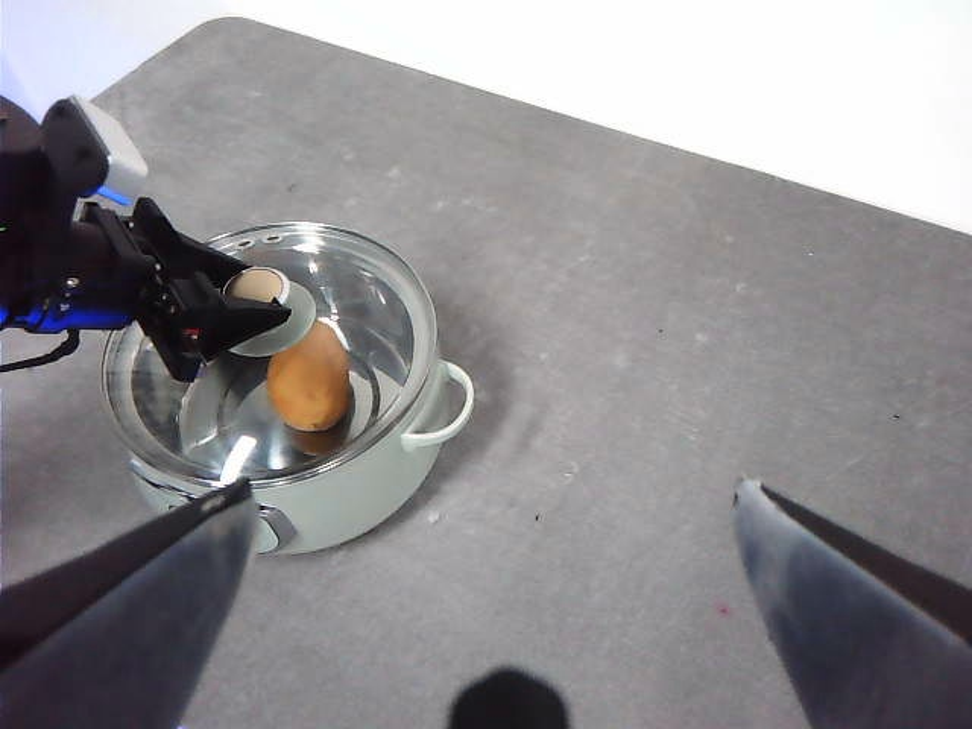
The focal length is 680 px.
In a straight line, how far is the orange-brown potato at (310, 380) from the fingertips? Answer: 0.416 meters
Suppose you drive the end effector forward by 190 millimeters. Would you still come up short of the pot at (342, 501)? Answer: yes
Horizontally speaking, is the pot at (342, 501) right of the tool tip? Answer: no
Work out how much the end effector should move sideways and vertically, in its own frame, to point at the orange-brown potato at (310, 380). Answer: left: 0.142 meters, then down: 0.130 meters
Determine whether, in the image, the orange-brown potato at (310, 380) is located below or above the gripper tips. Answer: above
